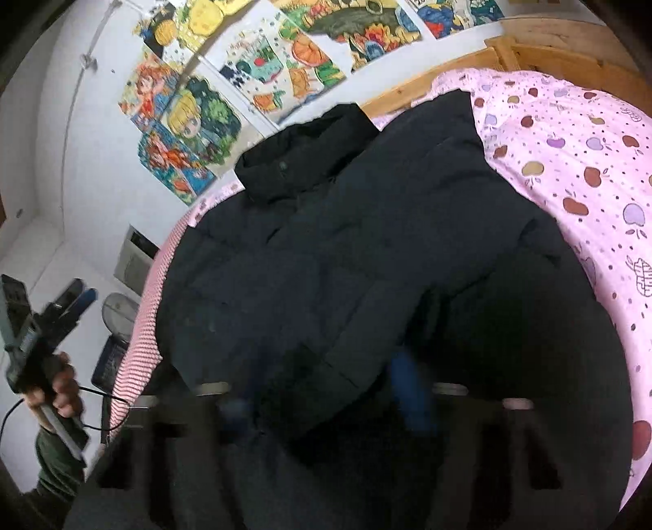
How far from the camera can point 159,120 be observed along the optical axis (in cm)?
63.0

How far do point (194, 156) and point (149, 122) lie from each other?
0.845 feet

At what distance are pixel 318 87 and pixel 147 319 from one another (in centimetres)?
71.0

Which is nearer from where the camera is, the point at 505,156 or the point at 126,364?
the point at 505,156

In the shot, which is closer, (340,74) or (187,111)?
(340,74)

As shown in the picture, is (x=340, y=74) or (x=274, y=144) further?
(x=340, y=74)

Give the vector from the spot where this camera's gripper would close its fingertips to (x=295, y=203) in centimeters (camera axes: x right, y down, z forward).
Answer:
(-5.2, -15.1, 25.5)

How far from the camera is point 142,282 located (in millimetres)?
1547

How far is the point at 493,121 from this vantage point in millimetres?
194

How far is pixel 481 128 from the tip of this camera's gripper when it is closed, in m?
0.27

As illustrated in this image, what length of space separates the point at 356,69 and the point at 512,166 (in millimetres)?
580

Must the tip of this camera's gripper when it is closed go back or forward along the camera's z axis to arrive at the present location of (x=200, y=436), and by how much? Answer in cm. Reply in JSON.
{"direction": "back", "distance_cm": 7.8}

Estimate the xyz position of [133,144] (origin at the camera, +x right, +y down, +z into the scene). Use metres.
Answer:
(-0.809, -0.547, 0.698)

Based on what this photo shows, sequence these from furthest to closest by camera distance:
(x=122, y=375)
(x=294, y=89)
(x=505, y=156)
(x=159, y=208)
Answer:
(x=159, y=208) > (x=294, y=89) > (x=122, y=375) > (x=505, y=156)

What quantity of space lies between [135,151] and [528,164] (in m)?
1.22

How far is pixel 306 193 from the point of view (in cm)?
37.3

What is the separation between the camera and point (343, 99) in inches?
22.48

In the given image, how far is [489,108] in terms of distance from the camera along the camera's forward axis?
0.20 metres

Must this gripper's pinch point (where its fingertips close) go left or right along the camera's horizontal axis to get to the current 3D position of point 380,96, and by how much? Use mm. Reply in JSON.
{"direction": "right", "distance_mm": 133}

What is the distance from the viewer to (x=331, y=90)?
55.4 cm

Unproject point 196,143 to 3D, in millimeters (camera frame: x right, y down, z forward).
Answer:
(-463, -467, 711)

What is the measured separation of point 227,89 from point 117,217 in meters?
1.05

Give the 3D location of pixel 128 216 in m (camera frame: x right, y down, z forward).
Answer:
(-1.098, -0.328, 1.034)

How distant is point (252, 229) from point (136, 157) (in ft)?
2.97

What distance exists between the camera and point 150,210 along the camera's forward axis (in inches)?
39.06

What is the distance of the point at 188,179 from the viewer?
83.5 cm

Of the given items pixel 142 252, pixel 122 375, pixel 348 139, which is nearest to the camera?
pixel 348 139
